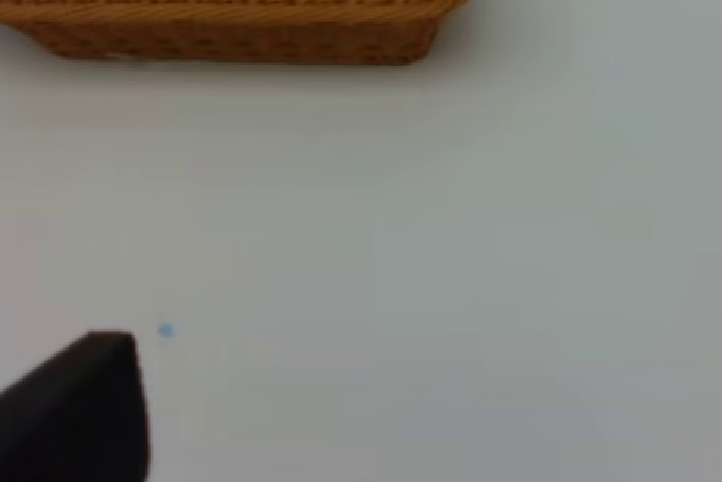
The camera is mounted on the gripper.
Prompt: Is the gripper to the left of the tan basket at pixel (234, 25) in the image?
Response: no

Prompt: Approach-axis distance from fingertips to the tan basket, please. Give it in cm. Just the number.
Response: 37.7

